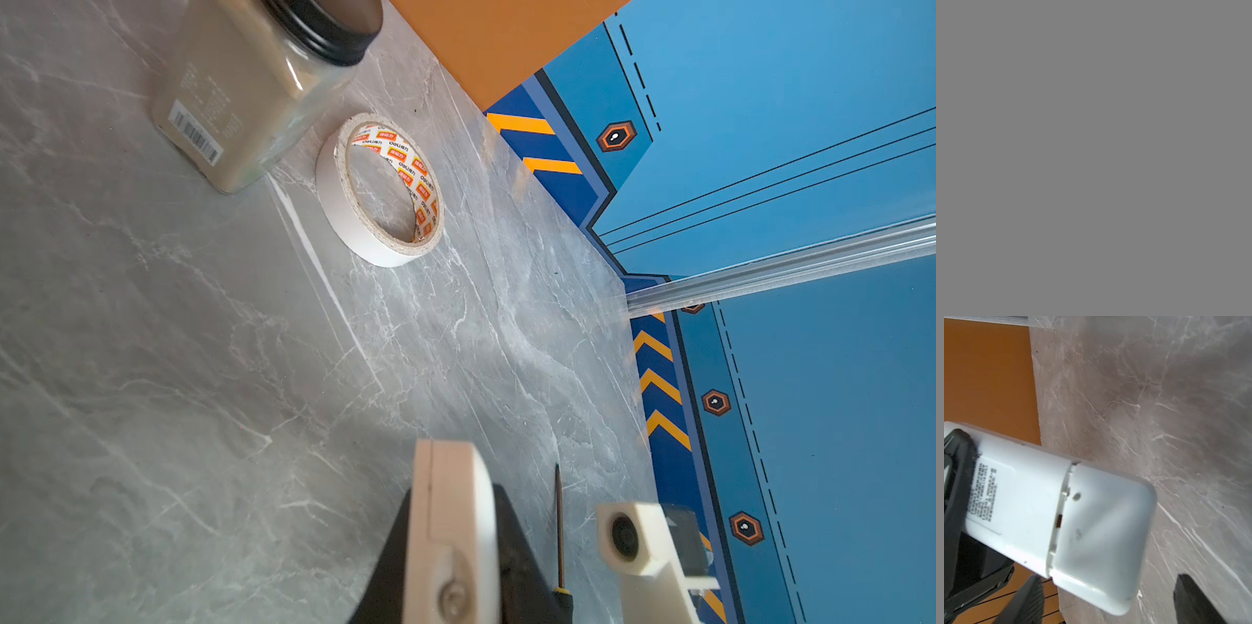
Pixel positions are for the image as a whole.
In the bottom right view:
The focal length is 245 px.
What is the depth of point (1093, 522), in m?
0.103
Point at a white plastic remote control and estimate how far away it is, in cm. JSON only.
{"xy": [1032, 501], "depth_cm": 11.3}
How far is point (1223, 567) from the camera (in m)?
0.131
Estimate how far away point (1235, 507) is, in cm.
12.1
